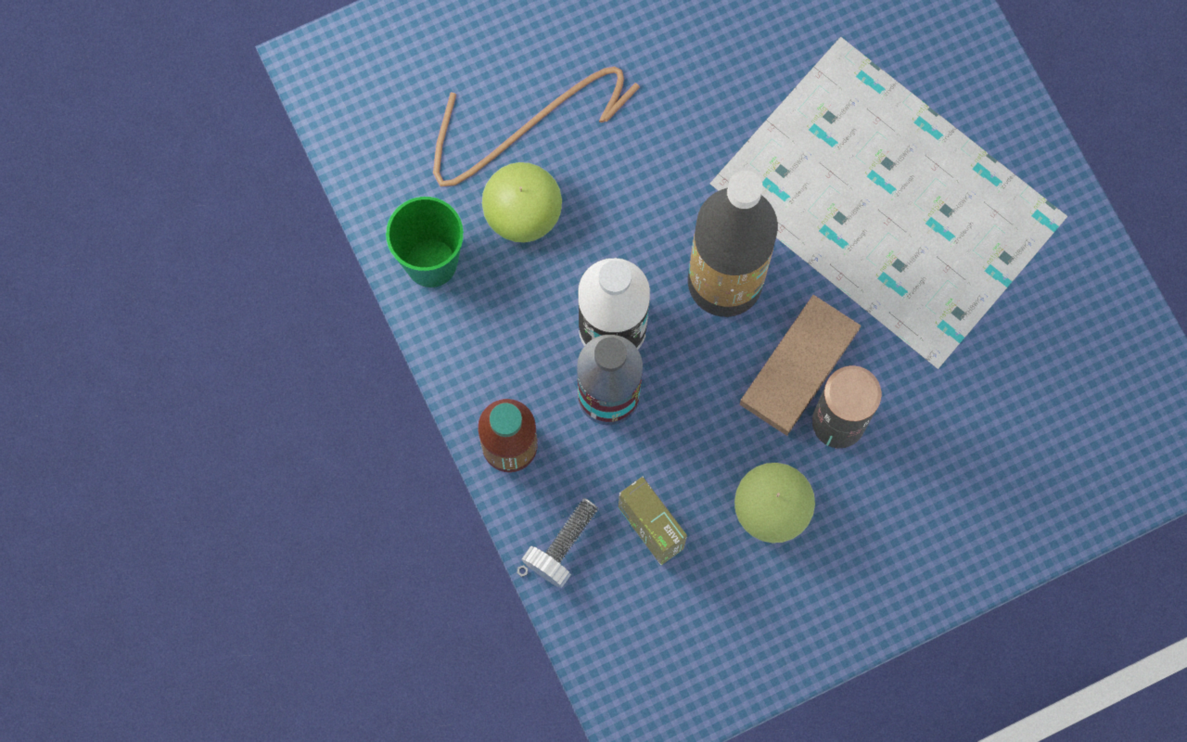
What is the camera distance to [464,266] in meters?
2.334

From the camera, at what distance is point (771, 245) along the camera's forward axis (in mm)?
2143

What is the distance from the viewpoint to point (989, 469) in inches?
90.01

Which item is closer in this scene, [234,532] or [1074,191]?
[1074,191]

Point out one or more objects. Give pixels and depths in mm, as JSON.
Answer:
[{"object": "bottle", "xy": [732, 247], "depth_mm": 2122}]

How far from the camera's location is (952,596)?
2.256 m

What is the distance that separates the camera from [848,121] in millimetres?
2372

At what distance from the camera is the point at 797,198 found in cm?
235.2

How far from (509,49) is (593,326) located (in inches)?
13.87

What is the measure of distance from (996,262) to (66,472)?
1466 mm

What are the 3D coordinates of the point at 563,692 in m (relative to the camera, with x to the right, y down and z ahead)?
(-0.041, 0.437, 3.154)

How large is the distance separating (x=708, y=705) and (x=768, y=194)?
520 millimetres

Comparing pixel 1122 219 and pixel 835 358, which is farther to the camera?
pixel 1122 219

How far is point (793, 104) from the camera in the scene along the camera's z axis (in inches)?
93.53

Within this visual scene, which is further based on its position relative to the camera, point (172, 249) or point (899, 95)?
point (172, 249)

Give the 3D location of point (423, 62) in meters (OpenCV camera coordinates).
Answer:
(-0.175, -0.317, 2.385)

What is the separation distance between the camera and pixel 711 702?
2.231 meters

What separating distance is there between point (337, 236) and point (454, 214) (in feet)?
3.575
